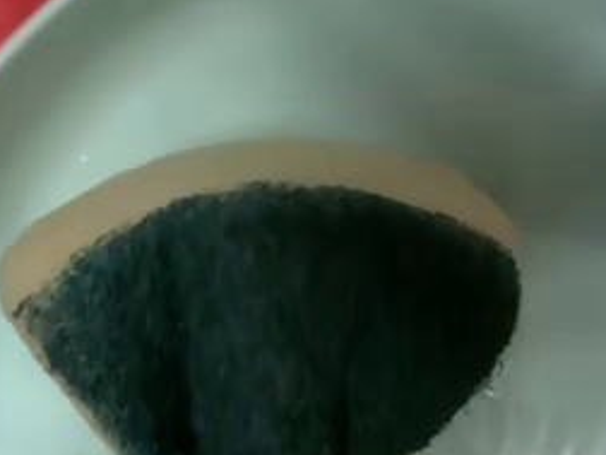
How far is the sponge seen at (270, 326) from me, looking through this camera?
3.2 in.
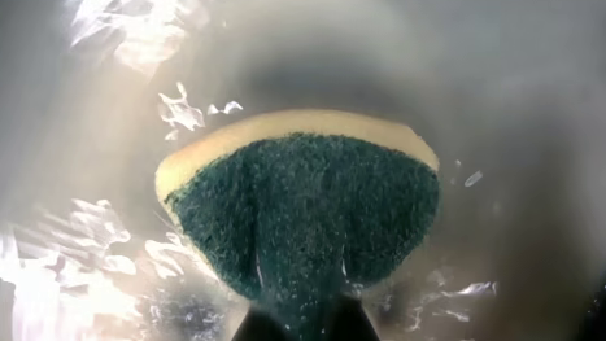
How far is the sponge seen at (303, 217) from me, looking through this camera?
3.4 in.
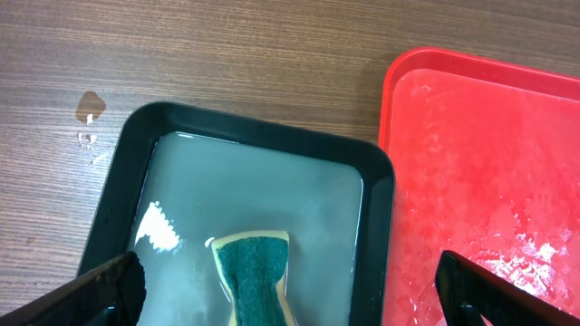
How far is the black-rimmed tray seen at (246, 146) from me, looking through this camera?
9.4 in.
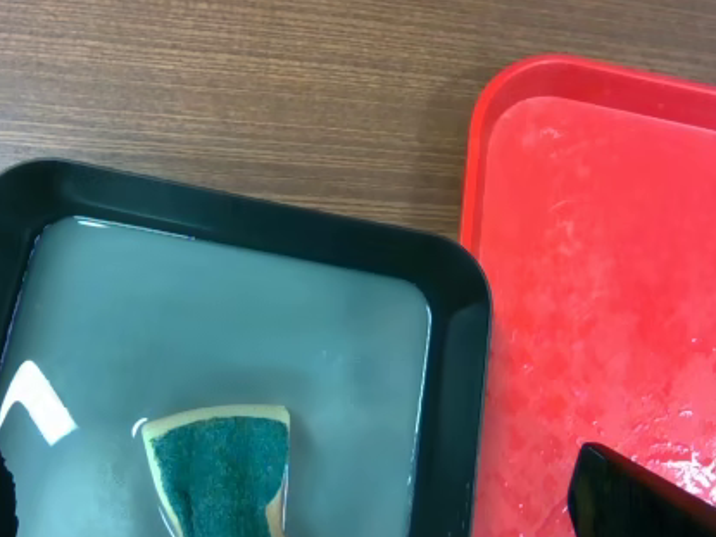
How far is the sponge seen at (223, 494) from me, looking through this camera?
7.3 in.
